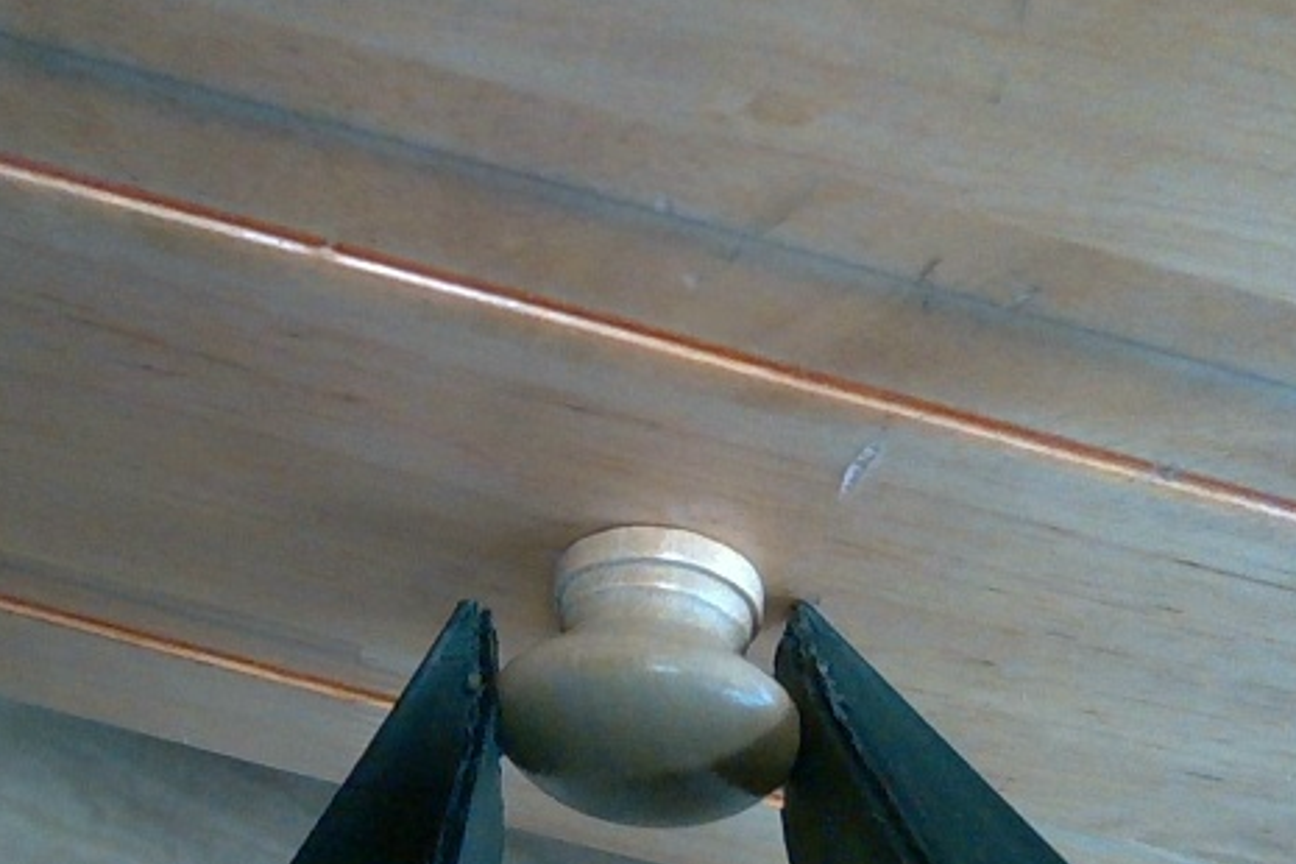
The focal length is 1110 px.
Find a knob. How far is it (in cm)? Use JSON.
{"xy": [642, 717], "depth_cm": 8.3}
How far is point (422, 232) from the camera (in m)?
0.073
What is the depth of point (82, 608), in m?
0.133
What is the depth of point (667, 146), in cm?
6.5
